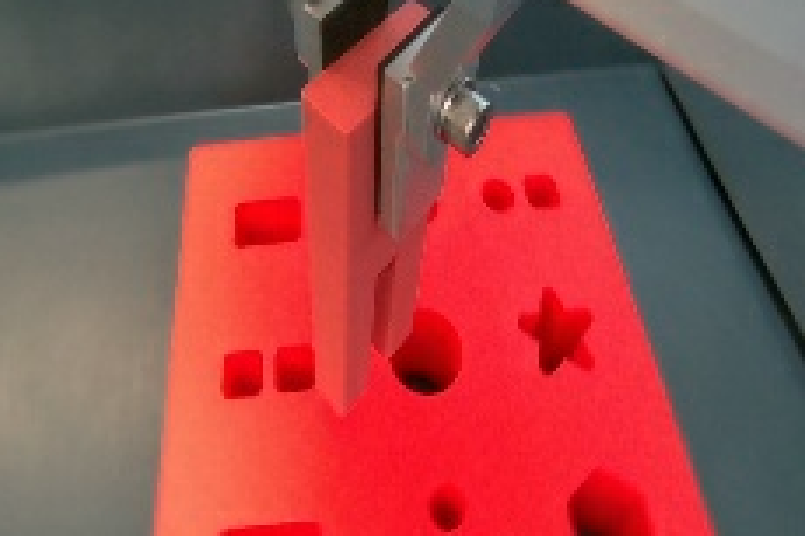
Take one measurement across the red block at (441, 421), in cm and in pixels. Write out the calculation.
Physical span ≈ 22.6 cm
Edges: (165, 446), (668, 402)
Span in pixels = sqrt((668 - 165)^2 + (446 - 402)^2) = 505 px
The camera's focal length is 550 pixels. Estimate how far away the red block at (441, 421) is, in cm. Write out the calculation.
Distance = focal length * physical span / span in pixels = 550 * 22.6 / 505 = 24.6 cm
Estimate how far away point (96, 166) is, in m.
0.383
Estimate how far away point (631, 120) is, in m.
0.398
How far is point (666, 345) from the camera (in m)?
0.317
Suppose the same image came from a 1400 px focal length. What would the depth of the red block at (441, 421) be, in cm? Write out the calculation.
Distance = focal length * physical span / span in pixels = 1400 * 22.6 / 505 = 62.7 cm
